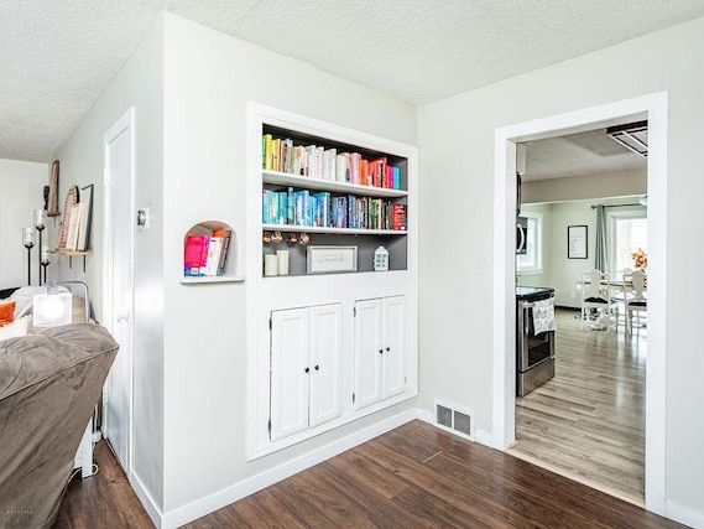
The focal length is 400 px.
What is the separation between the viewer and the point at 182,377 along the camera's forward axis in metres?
2.02

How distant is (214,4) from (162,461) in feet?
7.19

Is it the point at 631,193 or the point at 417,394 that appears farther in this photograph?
the point at 631,193

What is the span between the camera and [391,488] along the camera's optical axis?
229 centimetres

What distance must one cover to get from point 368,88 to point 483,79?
78 centimetres

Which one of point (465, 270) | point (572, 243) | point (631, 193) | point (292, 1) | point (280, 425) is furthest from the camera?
point (572, 243)

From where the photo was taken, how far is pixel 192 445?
6.76 feet

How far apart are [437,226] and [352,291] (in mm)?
867

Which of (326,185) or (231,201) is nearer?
(231,201)

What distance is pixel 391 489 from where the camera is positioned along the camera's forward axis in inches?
89.8

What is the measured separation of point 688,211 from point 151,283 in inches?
108

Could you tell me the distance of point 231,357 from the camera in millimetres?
2207

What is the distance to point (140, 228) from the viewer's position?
2.23 meters

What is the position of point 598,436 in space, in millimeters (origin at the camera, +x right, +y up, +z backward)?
(1790, -1249, -2926)

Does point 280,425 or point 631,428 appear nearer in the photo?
point 280,425

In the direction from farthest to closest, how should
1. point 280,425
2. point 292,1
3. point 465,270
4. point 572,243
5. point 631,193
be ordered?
point 572,243
point 631,193
point 465,270
point 280,425
point 292,1

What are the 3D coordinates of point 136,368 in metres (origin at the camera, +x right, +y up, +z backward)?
(-1.23, -0.59, -2.31)

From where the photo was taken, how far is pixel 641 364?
4.68 metres

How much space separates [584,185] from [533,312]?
3821 millimetres

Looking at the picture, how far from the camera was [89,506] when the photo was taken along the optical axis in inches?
84.2

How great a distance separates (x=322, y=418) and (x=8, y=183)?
5.24m

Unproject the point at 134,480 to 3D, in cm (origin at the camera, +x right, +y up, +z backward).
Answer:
(-123, -121, -229)

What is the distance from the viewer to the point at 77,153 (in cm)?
377
